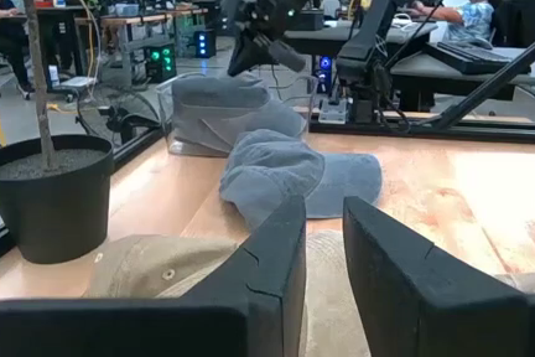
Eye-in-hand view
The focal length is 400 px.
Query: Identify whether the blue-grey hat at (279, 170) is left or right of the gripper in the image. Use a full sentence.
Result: The lateral correction needed for the blue-grey hat at (279, 170) is to the left.
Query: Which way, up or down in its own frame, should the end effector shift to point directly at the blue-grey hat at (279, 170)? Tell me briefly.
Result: You'd move down.
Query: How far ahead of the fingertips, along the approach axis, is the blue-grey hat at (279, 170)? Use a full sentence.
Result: Only counting the approach direction, the blue-grey hat at (279, 170) is forward of the fingertip plane by 33.3 cm.
